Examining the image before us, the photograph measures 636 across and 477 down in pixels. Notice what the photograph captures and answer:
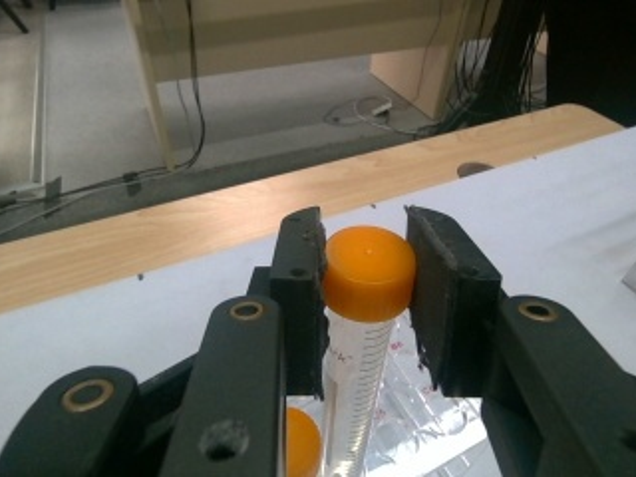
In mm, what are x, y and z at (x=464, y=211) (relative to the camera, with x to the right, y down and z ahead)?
(129, -24, 380)

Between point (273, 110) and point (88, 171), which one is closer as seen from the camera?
point (88, 171)

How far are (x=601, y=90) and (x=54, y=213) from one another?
66.42 inches

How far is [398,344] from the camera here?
0.279m

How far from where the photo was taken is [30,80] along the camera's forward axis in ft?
6.910

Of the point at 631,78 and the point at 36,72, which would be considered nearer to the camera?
the point at 631,78

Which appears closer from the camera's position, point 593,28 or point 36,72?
point 593,28

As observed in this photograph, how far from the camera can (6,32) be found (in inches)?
101.45

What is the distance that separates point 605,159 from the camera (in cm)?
45.1

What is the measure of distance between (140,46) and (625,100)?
136.9 cm

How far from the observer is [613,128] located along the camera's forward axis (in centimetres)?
54.5

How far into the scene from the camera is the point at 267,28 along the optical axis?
1.370 meters

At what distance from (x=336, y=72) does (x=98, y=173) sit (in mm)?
1336

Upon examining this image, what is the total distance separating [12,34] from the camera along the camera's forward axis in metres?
2.563

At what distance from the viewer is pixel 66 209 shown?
140.4 cm

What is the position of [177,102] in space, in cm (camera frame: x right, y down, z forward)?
(-62.9, -61.1, 193.4)

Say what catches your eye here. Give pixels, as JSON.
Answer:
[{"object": "clear plastic rack", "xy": [416, 438]}]

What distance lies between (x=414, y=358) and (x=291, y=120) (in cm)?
174.0
